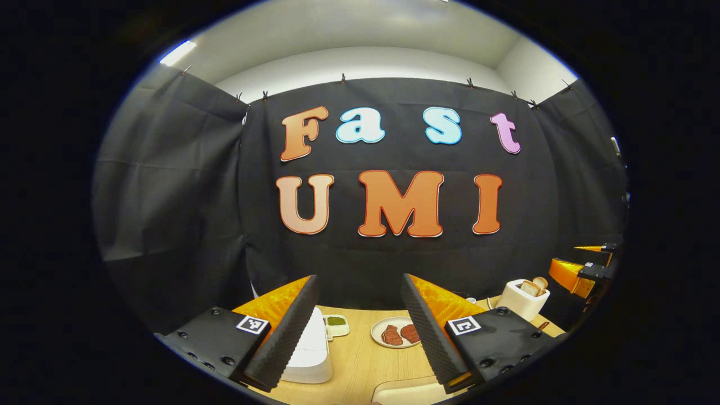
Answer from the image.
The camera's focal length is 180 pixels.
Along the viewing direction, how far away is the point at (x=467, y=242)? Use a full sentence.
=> The estimated depth of the point at (x=467, y=242) from the camera is 64.3 cm.
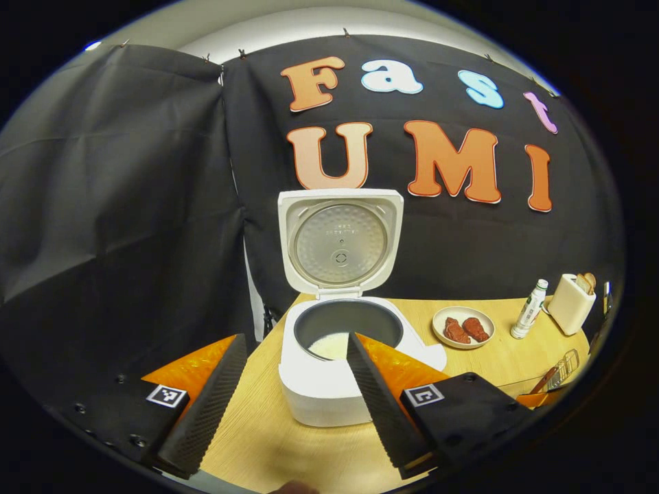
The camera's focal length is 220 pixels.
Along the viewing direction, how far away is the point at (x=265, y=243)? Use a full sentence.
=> The estimated depth of the point at (x=265, y=243) from the camera is 99.7 cm.
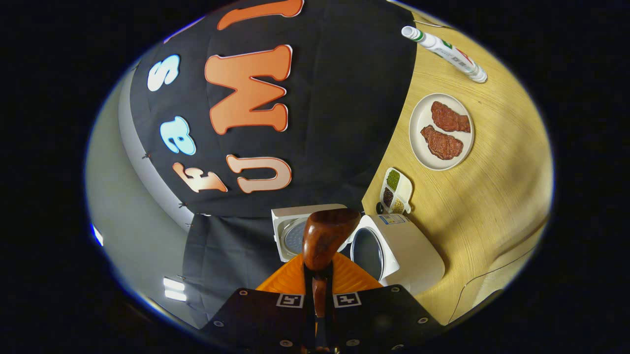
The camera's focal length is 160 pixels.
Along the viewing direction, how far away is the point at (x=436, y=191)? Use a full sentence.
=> The estimated depth of the point at (x=436, y=191) from the camera is 32.4 cm.
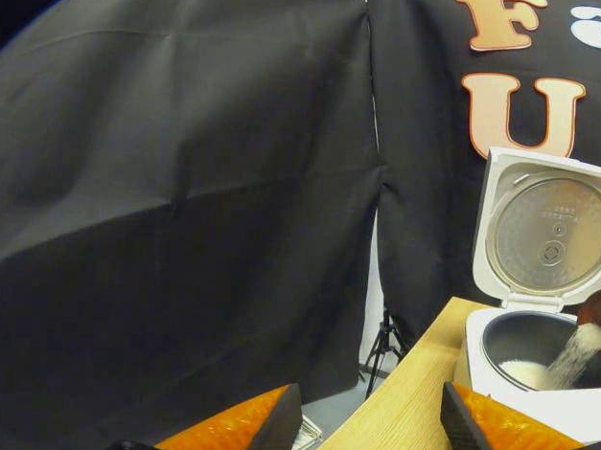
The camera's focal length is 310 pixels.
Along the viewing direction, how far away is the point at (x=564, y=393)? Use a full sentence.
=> The estimated depth of the point at (x=564, y=393) from the camera is 16.9 cm.
